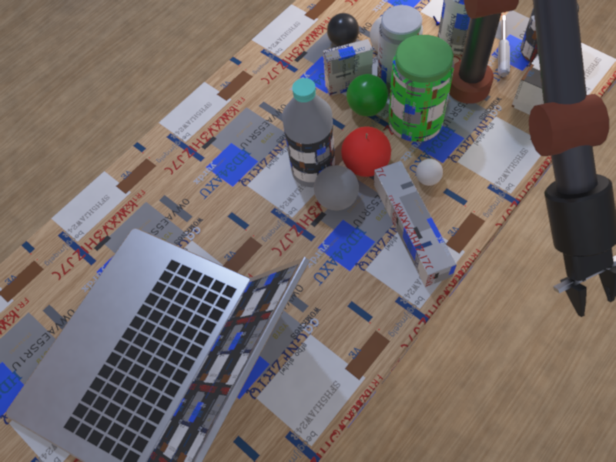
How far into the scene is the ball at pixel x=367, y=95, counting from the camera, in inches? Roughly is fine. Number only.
37
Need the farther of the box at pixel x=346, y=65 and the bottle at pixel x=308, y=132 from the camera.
box
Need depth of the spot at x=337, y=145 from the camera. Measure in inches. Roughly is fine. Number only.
38
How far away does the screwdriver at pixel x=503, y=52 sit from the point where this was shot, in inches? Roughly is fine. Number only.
40
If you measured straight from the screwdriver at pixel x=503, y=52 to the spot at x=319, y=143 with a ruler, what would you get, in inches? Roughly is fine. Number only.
16
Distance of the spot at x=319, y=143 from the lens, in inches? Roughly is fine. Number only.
33
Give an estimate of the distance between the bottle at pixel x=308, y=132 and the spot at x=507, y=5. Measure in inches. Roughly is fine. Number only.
13
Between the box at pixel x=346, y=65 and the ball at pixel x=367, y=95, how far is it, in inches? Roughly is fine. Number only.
3
